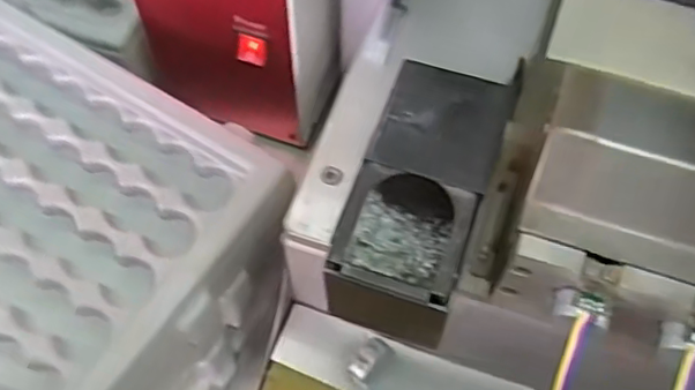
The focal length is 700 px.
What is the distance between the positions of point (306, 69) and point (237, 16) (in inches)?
2.51

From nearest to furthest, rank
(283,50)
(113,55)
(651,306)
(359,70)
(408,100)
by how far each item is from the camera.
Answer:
(651,306) < (408,100) < (359,70) < (283,50) < (113,55)

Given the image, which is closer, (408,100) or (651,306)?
(651,306)

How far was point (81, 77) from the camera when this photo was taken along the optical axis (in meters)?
0.450

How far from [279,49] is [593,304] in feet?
0.886

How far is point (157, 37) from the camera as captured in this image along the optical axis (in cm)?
49.2

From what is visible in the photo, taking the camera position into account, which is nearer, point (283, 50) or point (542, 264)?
point (542, 264)

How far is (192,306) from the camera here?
0.373m

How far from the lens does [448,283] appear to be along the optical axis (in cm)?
27.9

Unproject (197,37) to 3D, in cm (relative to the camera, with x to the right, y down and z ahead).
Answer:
(-10.2, -10.8, 47.5)

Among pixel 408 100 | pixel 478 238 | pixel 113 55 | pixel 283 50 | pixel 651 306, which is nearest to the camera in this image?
pixel 651 306

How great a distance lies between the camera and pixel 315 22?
47.2 centimetres

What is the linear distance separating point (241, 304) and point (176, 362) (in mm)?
57

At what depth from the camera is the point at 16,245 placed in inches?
15.68

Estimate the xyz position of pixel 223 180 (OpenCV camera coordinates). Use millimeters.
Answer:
(-76, -9, 428)

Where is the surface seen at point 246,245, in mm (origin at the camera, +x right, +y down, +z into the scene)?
(-59, 29, 404)

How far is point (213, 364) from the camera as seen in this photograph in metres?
0.449

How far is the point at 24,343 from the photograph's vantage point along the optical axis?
0.374 m

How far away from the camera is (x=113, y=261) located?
0.400m

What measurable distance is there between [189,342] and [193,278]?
40mm

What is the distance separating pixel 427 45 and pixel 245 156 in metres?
0.130

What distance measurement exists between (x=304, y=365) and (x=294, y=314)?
0.103 feet

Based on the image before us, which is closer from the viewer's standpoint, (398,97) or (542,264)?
(542,264)
